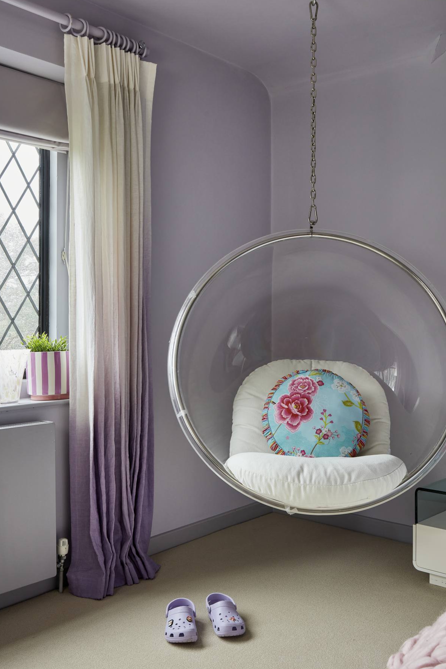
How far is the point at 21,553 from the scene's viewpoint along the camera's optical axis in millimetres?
2327

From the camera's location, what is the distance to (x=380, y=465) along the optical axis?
6.59ft

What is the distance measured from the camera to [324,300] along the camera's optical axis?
7.74 ft

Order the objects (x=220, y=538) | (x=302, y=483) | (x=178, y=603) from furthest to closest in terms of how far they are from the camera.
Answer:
1. (x=220, y=538)
2. (x=178, y=603)
3. (x=302, y=483)

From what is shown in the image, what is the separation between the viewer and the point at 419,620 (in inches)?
88.0

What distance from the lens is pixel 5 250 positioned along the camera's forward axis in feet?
8.53

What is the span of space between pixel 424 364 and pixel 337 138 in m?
1.64

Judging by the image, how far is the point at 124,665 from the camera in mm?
1954

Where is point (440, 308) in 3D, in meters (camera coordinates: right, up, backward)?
(0.76, 0.09, -2.11)

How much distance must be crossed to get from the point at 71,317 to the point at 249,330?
73 cm

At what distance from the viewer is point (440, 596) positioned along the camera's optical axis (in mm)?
2431

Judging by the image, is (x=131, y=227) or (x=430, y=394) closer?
(x=430, y=394)

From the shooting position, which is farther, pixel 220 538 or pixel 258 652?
pixel 220 538

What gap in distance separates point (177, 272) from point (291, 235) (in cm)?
100

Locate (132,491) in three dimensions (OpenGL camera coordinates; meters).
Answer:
(-0.39, -0.68, -2.63)

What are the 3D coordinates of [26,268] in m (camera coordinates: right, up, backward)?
(-0.86, 0.29, -2.67)

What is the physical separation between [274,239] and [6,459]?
130 cm

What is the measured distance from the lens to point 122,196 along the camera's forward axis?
2.55m

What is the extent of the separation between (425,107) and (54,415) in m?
2.29

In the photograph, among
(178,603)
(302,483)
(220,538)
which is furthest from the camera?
(220,538)

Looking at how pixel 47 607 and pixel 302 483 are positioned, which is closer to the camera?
pixel 302 483

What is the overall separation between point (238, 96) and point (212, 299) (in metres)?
1.59

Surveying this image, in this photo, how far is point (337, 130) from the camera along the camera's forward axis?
331cm
